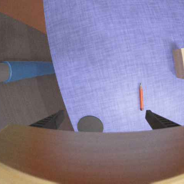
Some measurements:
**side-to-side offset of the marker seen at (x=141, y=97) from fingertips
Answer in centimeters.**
12.2 cm to the right

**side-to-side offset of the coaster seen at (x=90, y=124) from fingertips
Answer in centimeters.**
5.2 cm to the left

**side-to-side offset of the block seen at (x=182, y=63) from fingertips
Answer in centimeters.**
25.7 cm to the right

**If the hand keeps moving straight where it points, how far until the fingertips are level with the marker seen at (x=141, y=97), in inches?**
roughly 8.6 in

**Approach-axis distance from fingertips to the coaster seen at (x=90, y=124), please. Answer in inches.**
roughly 8.6 in

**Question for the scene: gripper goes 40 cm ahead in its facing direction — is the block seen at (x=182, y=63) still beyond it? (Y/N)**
N

